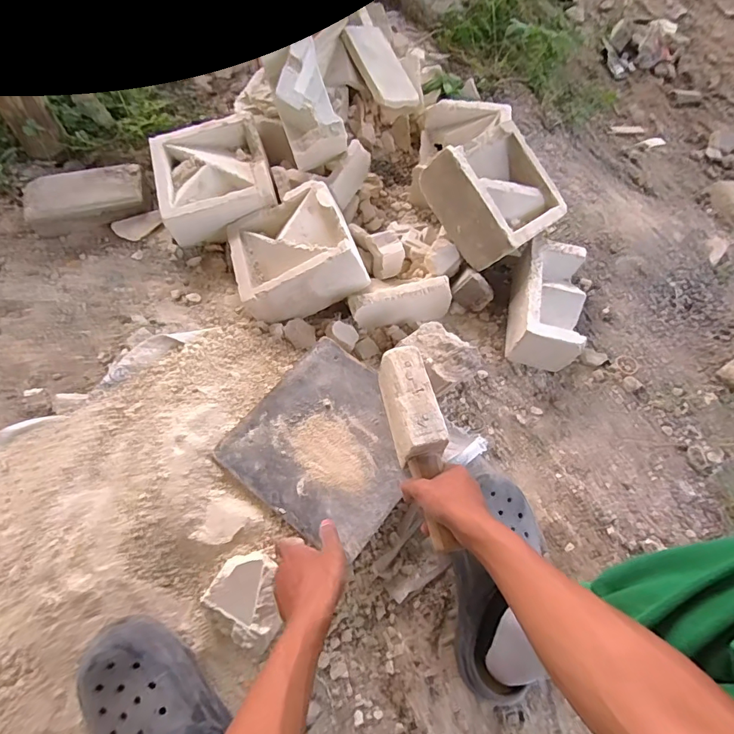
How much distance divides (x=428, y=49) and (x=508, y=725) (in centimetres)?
137.7

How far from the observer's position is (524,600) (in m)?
0.398

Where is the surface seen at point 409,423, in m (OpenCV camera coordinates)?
(0.050, 0.067, 0.550)

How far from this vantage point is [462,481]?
51.5 cm

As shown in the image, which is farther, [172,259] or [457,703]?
[172,259]

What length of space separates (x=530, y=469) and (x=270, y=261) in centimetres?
54.4

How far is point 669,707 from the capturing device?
0.936 feet

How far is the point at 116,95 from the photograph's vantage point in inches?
37.02

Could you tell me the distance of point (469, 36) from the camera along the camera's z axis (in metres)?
1.100

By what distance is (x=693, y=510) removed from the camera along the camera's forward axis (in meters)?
0.688

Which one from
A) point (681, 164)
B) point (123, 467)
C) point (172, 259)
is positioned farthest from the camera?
point (681, 164)

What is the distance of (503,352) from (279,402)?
0.399m

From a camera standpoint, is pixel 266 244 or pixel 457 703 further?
pixel 266 244

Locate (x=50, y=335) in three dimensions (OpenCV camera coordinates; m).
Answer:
(-0.535, -0.053, 0.780)

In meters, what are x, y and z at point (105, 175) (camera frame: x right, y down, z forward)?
(-0.486, -0.357, 0.857)

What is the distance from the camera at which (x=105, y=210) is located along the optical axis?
84.3 cm

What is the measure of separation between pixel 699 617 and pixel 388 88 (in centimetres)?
96.8

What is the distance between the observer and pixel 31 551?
579 mm

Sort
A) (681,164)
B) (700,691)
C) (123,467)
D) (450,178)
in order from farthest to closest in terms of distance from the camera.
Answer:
1. (681,164)
2. (450,178)
3. (123,467)
4. (700,691)

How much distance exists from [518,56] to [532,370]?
0.798 metres

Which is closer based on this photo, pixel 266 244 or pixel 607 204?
pixel 266 244

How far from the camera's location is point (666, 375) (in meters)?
0.778

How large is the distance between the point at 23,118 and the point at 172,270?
406 millimetres
